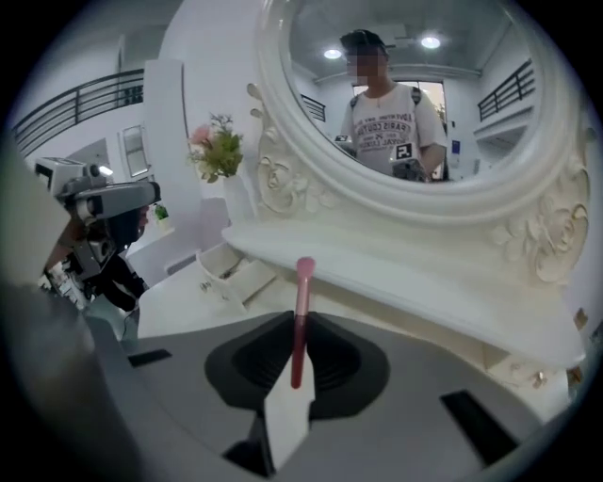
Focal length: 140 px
Of the slim pink makeup brush at [304, 281] and the narrow shelf at [397, 274], the camera is farther from the narrow shelf.
The distance between the camera and the surface at [416, 178] comes out to 16.3 cm.
In camera coordinates, the surface at [386, 165] has a depth of 18.1 cm.
From where the picture was taken, the surface at [216, 244] is about 65.9 cm away.
The distance from the narrow shelf at [397, 274] to the slim pink makeup brush at [304, 281] is 12.0 cm.
From the lens, the surface at [271, 184] is about 28.4 cm away.
The distance from the camera to the surface at [195, 312] is 22.6 cm.
The camera sees the surface at [285, 241] at a depth of 24.8 cm.
